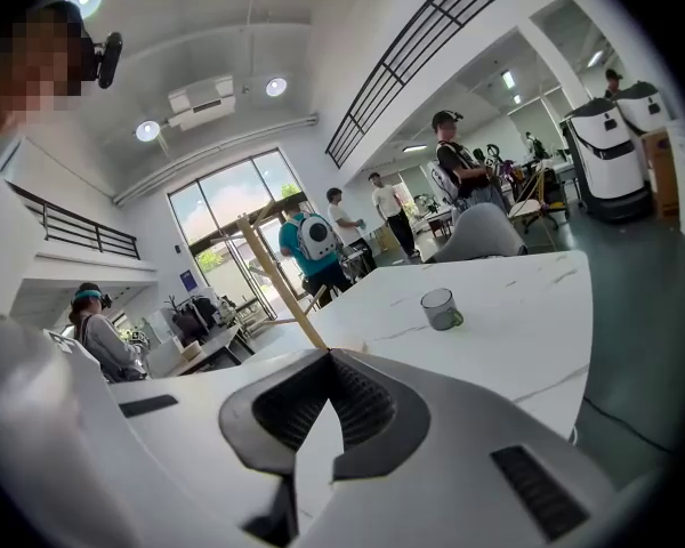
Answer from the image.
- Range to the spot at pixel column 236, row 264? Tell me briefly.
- The spot at pixel column 236, row 264 has a depth from the camera of 374.3 centimetres.
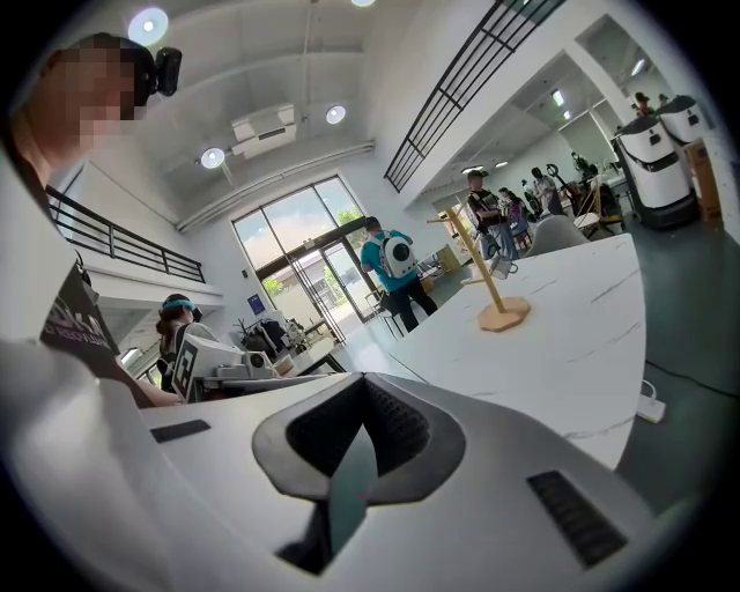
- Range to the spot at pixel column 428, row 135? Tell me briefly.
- The spot at pixel column 428, row 135 has a depth from the camera of 292.9 centimetres.
